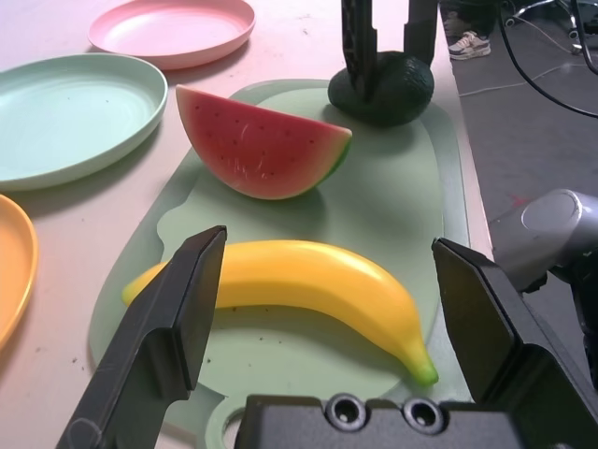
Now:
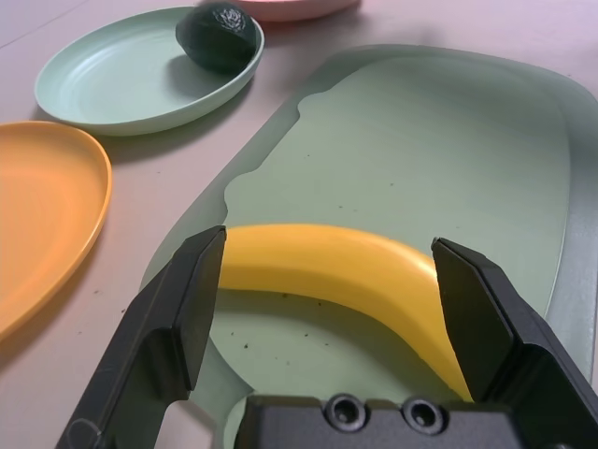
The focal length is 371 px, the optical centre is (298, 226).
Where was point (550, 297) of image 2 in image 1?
hidden
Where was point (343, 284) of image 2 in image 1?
[286, 287]
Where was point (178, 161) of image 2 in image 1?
[102, 206]
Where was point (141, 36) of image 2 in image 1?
[32, 86]
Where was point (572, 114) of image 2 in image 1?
[434, 125]
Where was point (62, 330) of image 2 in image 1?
[5, 397]
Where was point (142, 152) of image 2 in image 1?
[59, 202]
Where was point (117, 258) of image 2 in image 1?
[55, 311]
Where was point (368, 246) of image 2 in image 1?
[301, 251]
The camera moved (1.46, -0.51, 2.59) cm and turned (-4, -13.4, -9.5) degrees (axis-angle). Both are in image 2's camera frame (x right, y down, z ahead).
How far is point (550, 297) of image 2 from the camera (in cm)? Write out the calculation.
Same point in image 1: hidden, so can't triangulate
Depth by eye: about 17.8 cm
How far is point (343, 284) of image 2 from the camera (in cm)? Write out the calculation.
Same point in image 1: (286, 287)
Lens distortion: small
With the camera's turn undone = (286, 287) rotated by (4, 13.4, 9.5) degrees = (365, 266)
Disparity in x = 365 - 343 = 22 px
Pixels from centre = 365 - 298 = 67 px
Depth = (focal length * move right - pixels from centre * move ahead) / disparity = (371 * 1.46 - 67 * 2.59) / 22 = (541.66 - 173.53) / 22 = 368.13 / 22 = 16.7 cm
